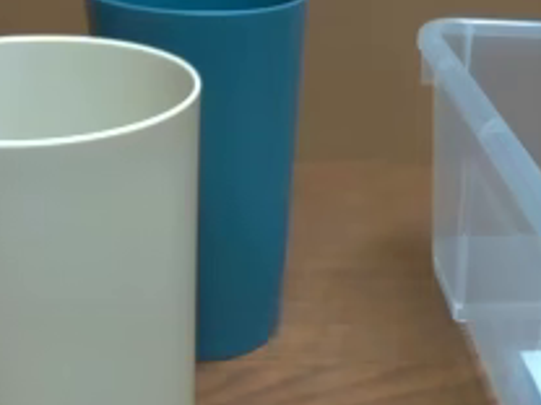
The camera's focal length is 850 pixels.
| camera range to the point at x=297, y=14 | 13.6 inches |
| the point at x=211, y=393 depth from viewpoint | 15.3 inches |
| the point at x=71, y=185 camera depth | 8.6 inches |
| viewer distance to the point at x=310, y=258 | 19.4 inches |
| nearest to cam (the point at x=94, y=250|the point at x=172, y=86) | the point at x=94, y=250 |
